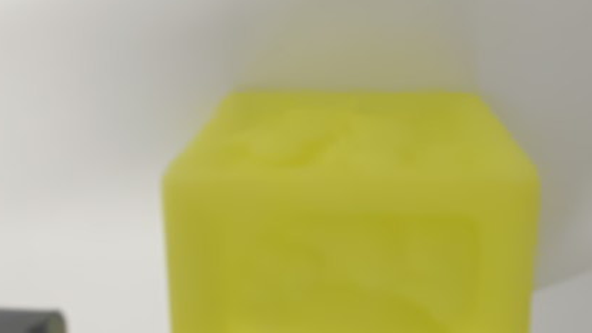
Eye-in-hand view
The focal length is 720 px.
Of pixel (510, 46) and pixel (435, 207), pixel (435, 207) is higher.
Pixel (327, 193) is 5.6 cm above the tabletop.
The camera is 15.3 cm above the tabletop.
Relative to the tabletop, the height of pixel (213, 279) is 5.7 cm.
